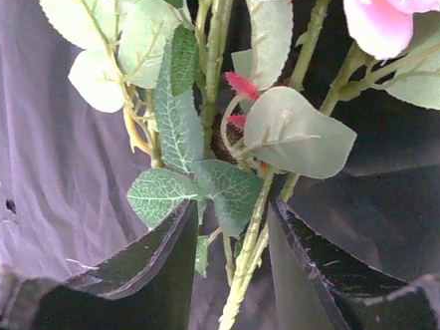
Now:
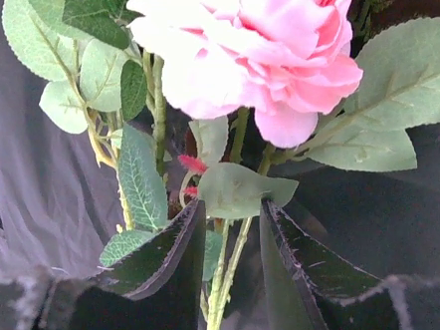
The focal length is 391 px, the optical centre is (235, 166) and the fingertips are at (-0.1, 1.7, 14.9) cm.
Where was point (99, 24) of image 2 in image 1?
out of view
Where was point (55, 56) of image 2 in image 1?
[92, 20]
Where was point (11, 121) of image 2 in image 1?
[33, 96]
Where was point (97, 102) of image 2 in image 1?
[136, 76]
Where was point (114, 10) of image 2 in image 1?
out of view
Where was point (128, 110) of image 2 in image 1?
[177, 83]
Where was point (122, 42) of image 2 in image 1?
out of view
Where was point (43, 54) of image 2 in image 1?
[78, 17]
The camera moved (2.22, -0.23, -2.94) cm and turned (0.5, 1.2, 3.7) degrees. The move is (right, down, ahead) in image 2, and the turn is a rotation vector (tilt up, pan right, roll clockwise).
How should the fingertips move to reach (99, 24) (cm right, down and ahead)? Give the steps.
Match in image 1: out of view, so can't triangulate
Depth by eye ≈ 14.9 cm
Right of the camera = (x - centre x) * depth / focal length = (99 - 235) * 14.9 / 391 = -5.2 cm
Down from the camera = (y - centre y) * depth / focal length = (24 - 166) * 14.9 / 391 = -5.4 cm
From the fingertips = (right, down, depth) - fingertips = (-5.2, -5.4, 14.9) - (-0.1, 1.7, 14.9) = (-5.1, -7.1, 0.0) cm
Between the fingers? no
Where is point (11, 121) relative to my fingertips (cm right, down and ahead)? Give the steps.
Match in image 1: (33, 96)
Lens distortion: small
Corrected for the turn = (33, 96) rotated by (-0.5, -1.2, -3.7) degrees = (19, 112)
Parallax in y = 112 - 121 = -9 px, too small to triangulate
Depth by eye ≈ 30.1 cm
Right of the camera ≈ -17.5 cm
Down from the camera ≈ -3.5 cm
From the fingertips = (right, down, depth) - fingertips = (-17.5, -3.5, 30.1) - (-0.1, 1.7, 14.9) = (-17.4, -5.2, 15.2) cm
Between the fingers? no
